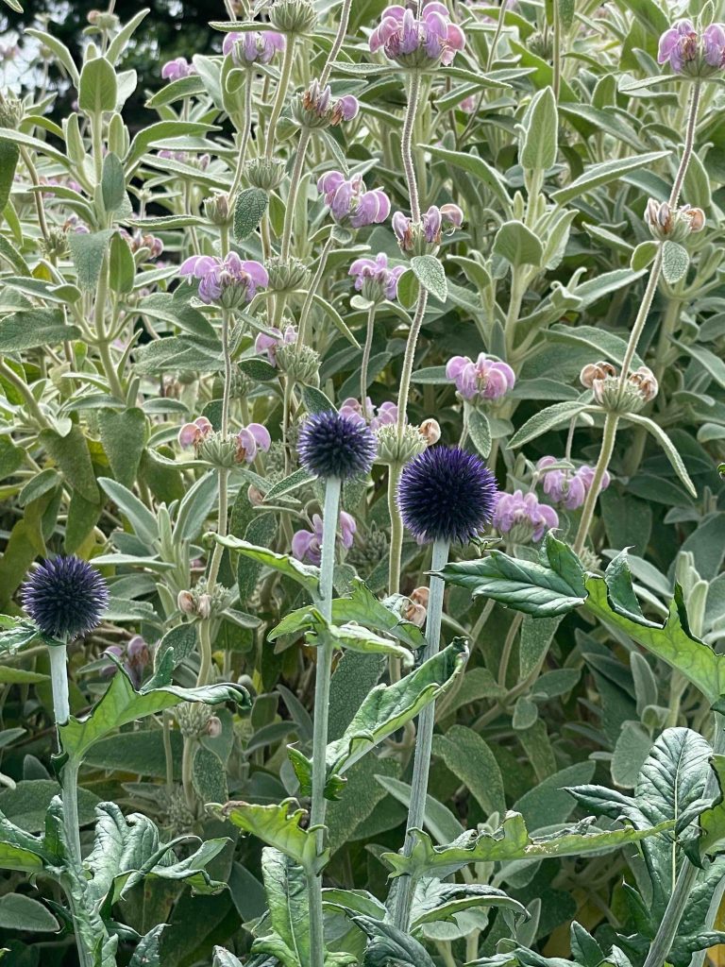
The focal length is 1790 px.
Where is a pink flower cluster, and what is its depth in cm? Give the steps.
Position in the image: (243, 438)
Opposite edges: (178, 432), (271, 444)
Size in pixels = √((271 - 178)² + (444 - 432)²) = 94 px
True size ≈ 5.7 cm
Depth = focal length · true size / size in pixels = 1790 · 5.7 / 94 = 108.5 cm
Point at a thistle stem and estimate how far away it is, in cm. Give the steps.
Position in the image: (423, 732)
Opposite edges: (402, 929), (443, 540)
Size in pixels = √((443 - 402)² + (929 - 540)²) = 391 px
True size ≈ 16.0 cm
Depth = focal length · true size / size in pixels = 1790 · 16.0 / 391 = 73.2 cm
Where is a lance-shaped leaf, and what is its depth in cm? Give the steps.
Position in the image: (512, 847)
Opposite edges: (384, 861), (674, 823)
Size in pixels = √((674 - 384)² + (861 - 823)²) = 292 px
True size ≈ 11.5 cm
Depth = focal length · true size / size in pixels = 1790 · 11.5 / 292 = 70.5 cm
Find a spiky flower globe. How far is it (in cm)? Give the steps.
Position in the image: (446, 495)
Opposite edges: (398, 507), (495, 483)
Size in pixels = √((495 - 398)² + (507 - 483)²) = 100 px
True size ≈ 4.3 cm
Depth = focal length · true size / size in pixels = 1790 · 4.3 / 100 = 77.0 cm
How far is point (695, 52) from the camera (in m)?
1.065
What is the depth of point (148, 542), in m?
1.196
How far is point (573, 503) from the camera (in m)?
1.159
